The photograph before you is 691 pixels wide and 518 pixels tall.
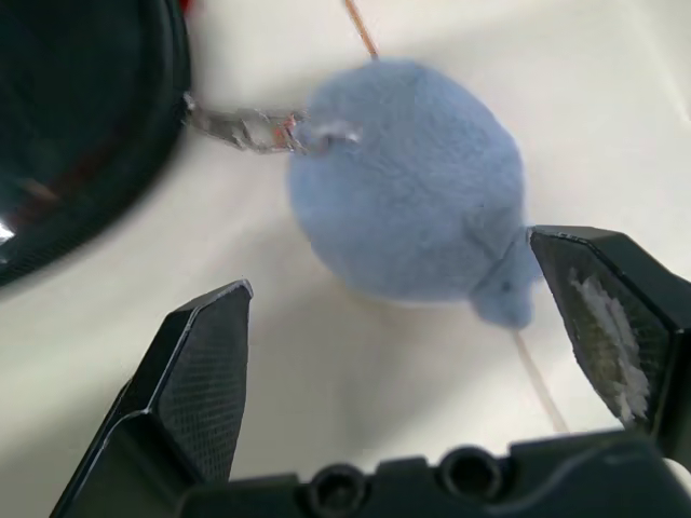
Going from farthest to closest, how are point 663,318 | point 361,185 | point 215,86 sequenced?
point 215,86
point 361,185
point 663,318

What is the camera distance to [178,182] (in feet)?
0.479

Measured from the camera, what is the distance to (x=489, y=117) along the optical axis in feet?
0.443

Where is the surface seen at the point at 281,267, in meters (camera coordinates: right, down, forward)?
(-0.021, 0.003, 0.152)

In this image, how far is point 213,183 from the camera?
150 mm

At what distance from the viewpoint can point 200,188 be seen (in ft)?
0.486

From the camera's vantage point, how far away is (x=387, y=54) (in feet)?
0.626

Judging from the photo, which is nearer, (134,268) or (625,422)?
(625,422)

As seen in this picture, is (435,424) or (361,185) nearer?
(361,185)

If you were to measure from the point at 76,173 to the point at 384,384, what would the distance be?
5.03 inches

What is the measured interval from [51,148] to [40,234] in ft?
0.086

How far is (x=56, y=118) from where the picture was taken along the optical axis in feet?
0.420

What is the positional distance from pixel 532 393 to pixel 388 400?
7.5 cm

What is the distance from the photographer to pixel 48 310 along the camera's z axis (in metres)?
0.127

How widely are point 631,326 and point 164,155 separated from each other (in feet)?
0.453

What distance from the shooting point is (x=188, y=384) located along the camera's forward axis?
70 mm

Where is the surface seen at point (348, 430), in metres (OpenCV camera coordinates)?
(0.003, 0.062, 0.153)
